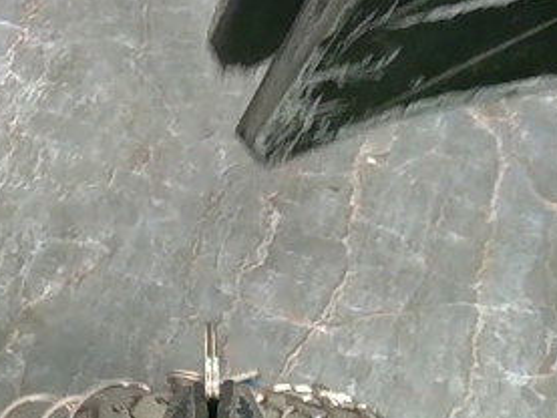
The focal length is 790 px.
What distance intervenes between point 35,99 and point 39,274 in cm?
10.1

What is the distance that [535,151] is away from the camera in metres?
0.442

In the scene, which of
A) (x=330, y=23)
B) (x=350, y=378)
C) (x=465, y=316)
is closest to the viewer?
(x=330, y=23)

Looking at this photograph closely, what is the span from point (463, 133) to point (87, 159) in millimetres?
200

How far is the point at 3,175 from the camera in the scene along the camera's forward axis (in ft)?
1.206

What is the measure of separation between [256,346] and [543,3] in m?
0.224

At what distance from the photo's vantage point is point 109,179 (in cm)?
37.8

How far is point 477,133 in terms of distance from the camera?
44.1cm

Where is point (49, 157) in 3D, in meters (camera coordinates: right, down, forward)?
(-0.110, -0.024, 0.378)

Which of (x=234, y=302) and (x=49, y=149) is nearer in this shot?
(x=234, y=302)

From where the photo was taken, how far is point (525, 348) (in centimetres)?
37.0

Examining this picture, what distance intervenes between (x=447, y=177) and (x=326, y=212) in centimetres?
7.1

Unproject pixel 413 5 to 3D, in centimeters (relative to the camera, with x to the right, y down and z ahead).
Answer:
(2.3, -3.5, 14.5)

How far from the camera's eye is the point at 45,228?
35.6 centimetres

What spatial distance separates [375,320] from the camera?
362 millimetres

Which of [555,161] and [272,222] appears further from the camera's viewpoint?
[555,161]

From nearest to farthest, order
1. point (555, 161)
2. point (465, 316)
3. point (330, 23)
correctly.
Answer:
point (330, 23), point (465, 316), point (555, 161)

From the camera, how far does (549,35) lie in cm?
15.5

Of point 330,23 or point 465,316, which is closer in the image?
point 330,23

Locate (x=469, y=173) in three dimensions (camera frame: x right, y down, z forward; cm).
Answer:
(9.9, -1.7, 42.4)

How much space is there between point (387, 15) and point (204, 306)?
224mm

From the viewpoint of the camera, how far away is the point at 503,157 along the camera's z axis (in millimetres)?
434

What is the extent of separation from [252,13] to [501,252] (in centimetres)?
26.1
